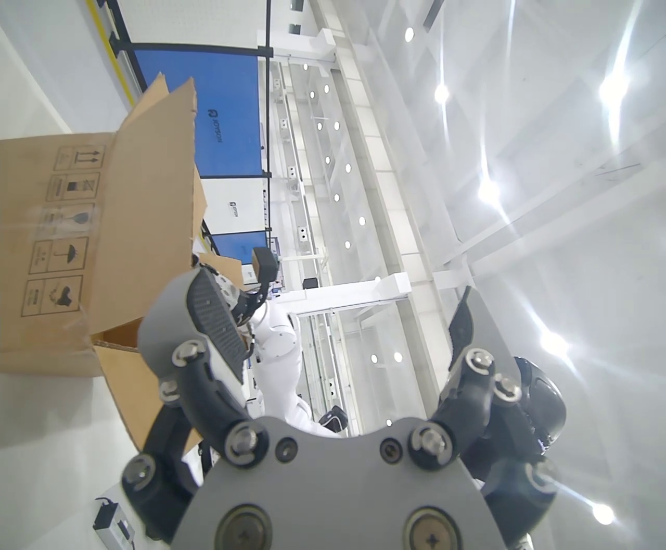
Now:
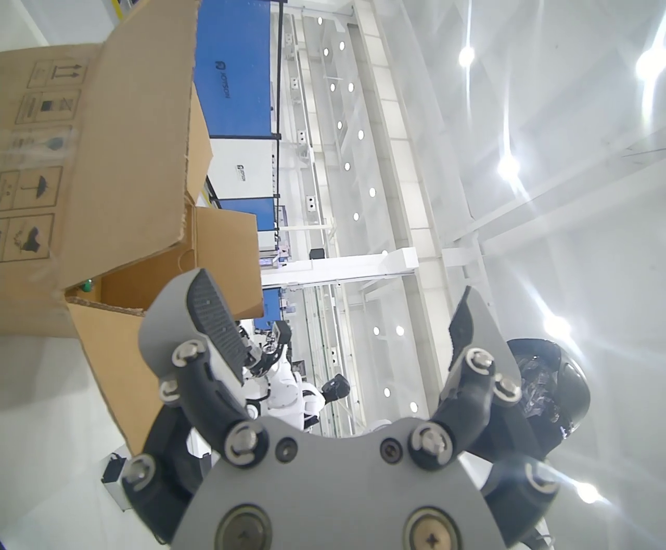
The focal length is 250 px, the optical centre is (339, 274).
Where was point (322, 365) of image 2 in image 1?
[320, 398]
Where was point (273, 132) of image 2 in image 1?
[264, 169]
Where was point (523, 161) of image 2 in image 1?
[503, 186]
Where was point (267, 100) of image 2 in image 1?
[257, 140]
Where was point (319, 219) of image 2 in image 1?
[311, 249]
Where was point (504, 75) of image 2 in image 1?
[478, 108]
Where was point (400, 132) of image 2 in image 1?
[385, 164]
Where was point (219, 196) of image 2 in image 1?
[212, 231]
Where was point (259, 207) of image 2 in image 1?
[252, 240]
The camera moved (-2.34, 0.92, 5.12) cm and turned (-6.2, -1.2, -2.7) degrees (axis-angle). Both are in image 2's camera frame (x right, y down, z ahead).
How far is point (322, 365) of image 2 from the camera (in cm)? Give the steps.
Match in image 1: (320, 398)
Lens distortion: small
Without the rotation = (320, 398) rotated by (6.2, 1.2, 2.7) degrees = (321, 365)
Shift in x = 321 − 322 = -1 px, too small to triangulate
Estimated depth ≈ 684.8 cm
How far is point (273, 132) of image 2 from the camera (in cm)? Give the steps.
Match in image 1: (264, 169)
Lens distortion: small
Without the rotation = (264, 169) rotated by (6.2, 1.2, 2.7) degrees = (272, 133)
Shift in x = 272 − 273 = -1 px, too small to triangulate
Estimated depth ≈ 286.3 cm
